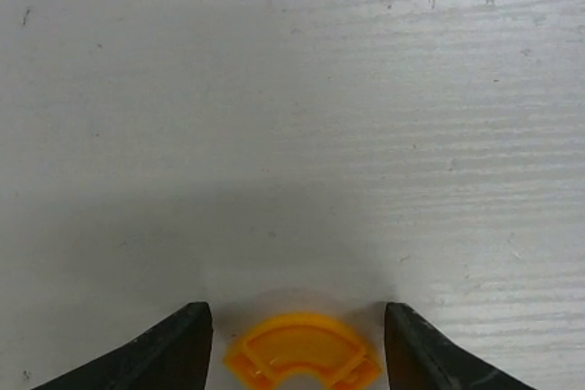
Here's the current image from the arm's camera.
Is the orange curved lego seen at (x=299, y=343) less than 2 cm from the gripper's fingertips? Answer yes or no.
Yes.
